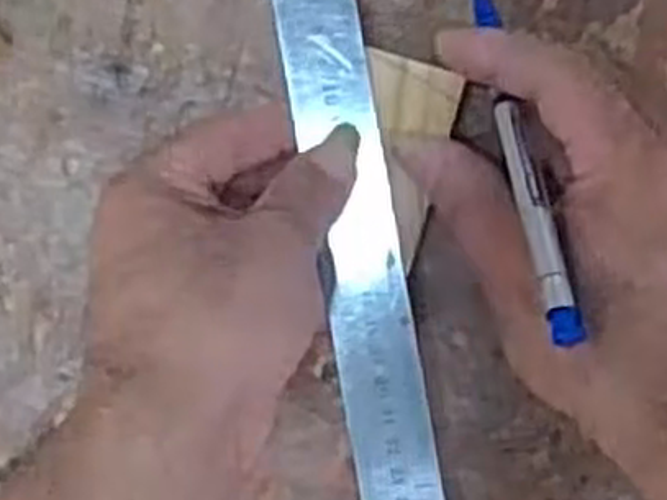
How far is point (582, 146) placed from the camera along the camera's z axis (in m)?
0.370

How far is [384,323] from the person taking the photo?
0.418 meters

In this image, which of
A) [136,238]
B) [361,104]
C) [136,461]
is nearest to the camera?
[136,461]

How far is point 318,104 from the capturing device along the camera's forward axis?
1.361ft

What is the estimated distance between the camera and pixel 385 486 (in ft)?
1.384

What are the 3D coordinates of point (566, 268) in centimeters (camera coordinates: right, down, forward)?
(6.7, 0.5, 35.9)

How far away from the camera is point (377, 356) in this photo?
41.8 centimetres

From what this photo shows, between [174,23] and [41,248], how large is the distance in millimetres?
97

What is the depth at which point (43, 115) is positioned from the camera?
455 mm

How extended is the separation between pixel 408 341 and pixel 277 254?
0.076m

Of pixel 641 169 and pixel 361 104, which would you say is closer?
pixel 641 169

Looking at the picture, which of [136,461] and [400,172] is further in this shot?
[400,172]

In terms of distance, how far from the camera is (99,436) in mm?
316

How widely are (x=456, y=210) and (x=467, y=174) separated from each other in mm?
12

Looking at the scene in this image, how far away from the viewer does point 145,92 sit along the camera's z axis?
0.455 m

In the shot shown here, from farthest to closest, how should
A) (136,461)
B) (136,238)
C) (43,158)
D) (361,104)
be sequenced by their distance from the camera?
(43,158)
(361,104)
(136,238)
(136,461)

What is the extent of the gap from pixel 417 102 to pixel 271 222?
77 millimetres

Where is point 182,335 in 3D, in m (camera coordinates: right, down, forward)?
(-0.040, 0.023, 0.331)

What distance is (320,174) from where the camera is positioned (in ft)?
1.328

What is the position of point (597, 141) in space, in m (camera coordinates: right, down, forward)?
(0.078, -0.032, 0.368)

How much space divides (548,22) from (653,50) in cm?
3.8

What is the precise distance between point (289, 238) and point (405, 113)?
71mm

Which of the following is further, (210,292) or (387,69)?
(387,69)
